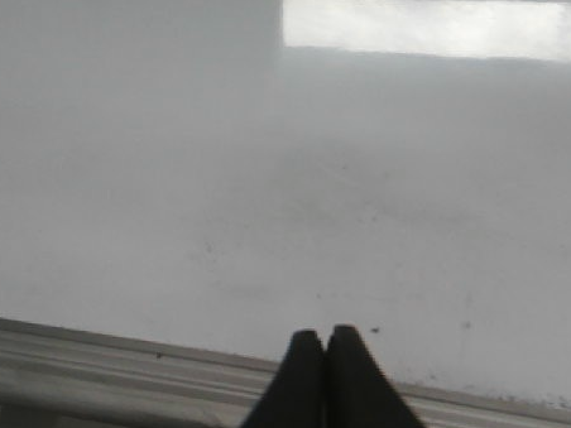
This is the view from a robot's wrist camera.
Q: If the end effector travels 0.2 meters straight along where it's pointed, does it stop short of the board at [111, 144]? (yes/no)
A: No
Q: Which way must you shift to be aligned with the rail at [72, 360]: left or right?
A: Pretty sure it's left.
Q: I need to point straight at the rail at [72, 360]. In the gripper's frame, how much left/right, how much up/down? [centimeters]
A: To line the gripper up with the rail at [72, 360] in its own frame, it should move 6.9 centimeters to the left and 2.7 centimeters down.
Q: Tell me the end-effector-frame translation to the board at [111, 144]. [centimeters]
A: It's 6.5 centimeters to the left, 2.3 centimeters up and 8.4 centimeters forward.
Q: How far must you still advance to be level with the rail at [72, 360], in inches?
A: 1.8 inches.
